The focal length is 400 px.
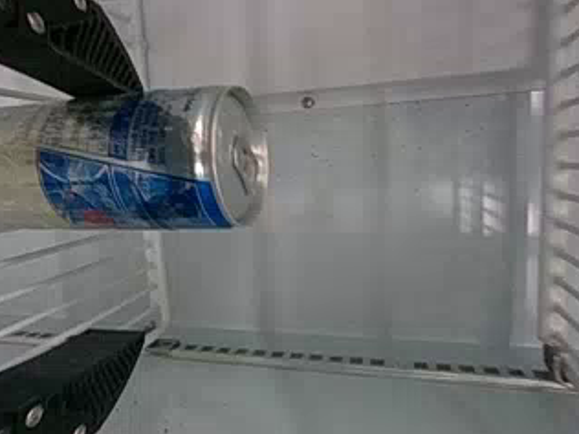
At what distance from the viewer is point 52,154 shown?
139 millimetres

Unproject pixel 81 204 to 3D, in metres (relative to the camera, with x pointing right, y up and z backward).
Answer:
(-0.074, 0.005, -0.142)

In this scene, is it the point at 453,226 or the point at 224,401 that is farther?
the point at 453,226

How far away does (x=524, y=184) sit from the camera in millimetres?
267

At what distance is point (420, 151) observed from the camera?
280mm

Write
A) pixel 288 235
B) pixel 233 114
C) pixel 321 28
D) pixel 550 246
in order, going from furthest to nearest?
1. pixel 288 235
2. pixel 321 28
3. pixel 550 246
4. pixel 233 114

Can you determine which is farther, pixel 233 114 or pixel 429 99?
pixel 429 99

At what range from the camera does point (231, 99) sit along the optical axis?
0.138 metres

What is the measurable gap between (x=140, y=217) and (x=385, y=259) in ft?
0.672

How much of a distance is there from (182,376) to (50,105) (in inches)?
7.77

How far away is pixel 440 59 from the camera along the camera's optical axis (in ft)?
0.825

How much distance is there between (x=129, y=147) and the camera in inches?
5.12

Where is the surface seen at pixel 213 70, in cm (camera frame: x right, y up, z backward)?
(-5.6, 10.9, -29.3)

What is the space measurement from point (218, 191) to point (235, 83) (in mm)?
186

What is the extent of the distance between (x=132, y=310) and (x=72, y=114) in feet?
0.729

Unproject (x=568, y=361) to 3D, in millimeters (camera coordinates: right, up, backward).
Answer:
(160, -83, -227)

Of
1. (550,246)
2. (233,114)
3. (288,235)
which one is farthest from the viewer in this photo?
(288,235)

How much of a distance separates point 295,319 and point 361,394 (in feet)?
0.311

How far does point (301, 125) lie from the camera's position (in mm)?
298

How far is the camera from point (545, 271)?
24.0cm

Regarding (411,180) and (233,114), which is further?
(411,180)

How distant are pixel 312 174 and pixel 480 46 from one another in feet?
0.452

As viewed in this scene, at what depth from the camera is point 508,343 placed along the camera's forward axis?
28.2cm
